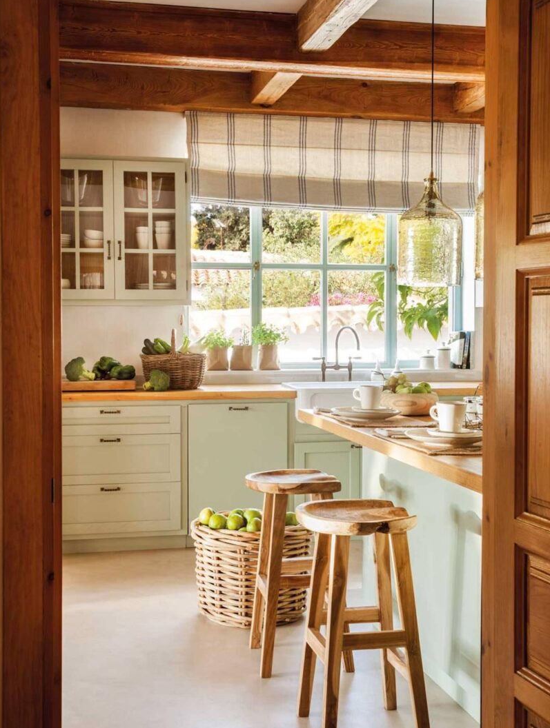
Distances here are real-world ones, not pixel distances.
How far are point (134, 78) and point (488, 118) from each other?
364 cm

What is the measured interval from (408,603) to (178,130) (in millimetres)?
3800

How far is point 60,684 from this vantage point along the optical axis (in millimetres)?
1988

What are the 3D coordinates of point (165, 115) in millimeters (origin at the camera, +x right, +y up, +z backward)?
(-704, 1598, -5632)

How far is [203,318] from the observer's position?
19.4 feet

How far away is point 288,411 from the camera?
520 centimetres

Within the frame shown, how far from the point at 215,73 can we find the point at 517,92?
3.75 meters

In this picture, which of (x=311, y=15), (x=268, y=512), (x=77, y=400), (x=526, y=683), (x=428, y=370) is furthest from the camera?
(x=428, y=370)

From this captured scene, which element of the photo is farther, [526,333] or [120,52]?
[120,52]

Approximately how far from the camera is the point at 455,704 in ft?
9.97

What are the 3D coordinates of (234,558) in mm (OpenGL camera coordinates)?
(-173, -842, -3805)

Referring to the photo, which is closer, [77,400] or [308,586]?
[308,586]

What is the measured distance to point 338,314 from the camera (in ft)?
20.4

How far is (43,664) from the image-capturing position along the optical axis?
1904 mm

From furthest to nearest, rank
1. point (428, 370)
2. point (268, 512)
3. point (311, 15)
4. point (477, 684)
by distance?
1. point (428, 370)
2. point (311, 15)
3. point (268, 512)
4. point (477, 684)

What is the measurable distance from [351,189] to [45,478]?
4380 mm

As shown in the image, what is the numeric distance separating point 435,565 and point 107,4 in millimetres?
3104

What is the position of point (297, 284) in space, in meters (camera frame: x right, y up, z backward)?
(0.15, 0.56, -6.11)

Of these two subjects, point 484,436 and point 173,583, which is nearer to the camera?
point 484,436

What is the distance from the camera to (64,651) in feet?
11.6

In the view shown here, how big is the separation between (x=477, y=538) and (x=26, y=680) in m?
1.56

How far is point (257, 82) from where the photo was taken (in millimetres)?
5319

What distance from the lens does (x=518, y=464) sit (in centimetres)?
211
